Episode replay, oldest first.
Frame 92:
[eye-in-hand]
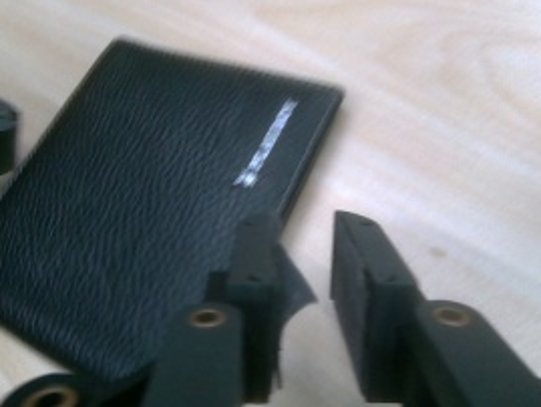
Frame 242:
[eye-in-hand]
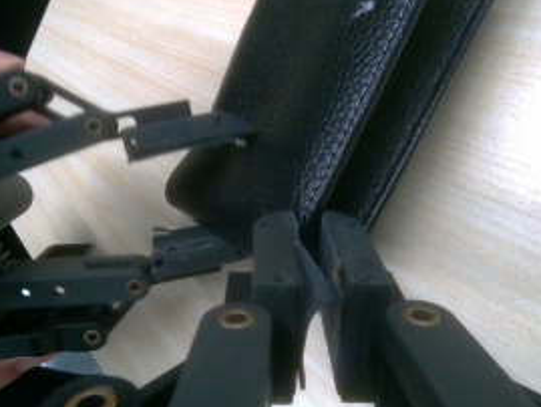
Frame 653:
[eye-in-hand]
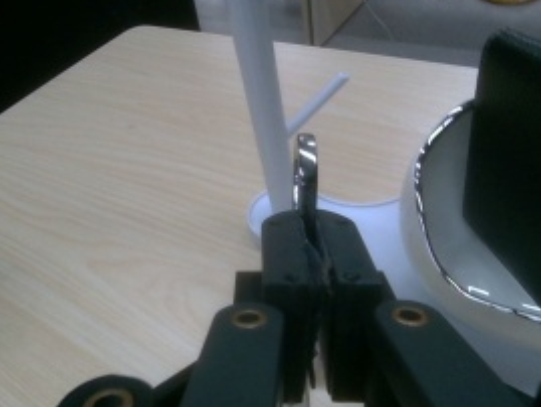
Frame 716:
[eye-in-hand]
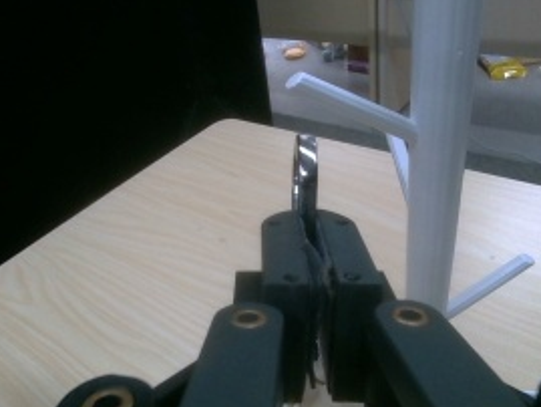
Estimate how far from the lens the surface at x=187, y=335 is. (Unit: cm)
34.2 cm
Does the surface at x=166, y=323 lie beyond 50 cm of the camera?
no
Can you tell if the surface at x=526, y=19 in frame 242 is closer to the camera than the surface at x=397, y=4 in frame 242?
no
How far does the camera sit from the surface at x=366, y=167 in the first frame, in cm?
13.7 cm
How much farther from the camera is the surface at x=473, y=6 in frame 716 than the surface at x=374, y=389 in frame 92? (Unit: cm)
5.2 cm
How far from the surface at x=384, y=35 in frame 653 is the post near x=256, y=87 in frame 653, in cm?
178.4 cm
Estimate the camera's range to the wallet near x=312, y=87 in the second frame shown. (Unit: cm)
11.4 cm
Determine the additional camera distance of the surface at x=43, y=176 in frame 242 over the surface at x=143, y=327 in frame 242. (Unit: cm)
9.5 cm
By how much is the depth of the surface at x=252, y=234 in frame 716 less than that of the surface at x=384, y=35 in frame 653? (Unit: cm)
141.3 cm
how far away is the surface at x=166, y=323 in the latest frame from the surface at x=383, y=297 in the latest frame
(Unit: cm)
30.8 cm
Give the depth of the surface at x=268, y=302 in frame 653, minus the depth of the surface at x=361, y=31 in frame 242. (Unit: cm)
-2.4 cm
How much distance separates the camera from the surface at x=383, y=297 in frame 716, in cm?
7.8 cm
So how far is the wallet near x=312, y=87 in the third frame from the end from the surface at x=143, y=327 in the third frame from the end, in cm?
14.1 cm
